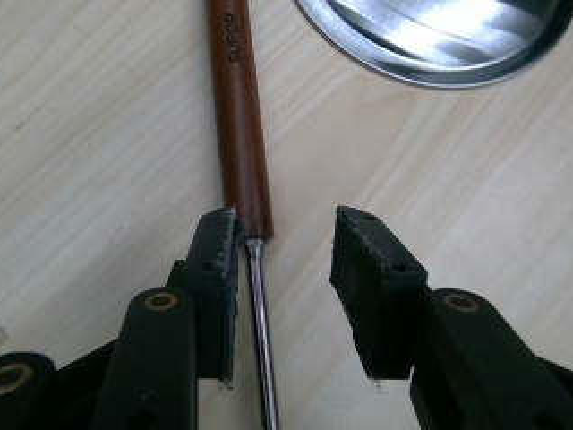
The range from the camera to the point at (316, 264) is 16 cm.
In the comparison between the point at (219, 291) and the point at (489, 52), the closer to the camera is the point at (219, 291).
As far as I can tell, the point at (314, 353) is 15 cm from the camera.
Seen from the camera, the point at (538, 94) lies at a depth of 19 cm.
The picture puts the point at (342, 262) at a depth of 10 cm.
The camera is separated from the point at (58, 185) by 15 cm.
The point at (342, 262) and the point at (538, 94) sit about 15 cm from each other.
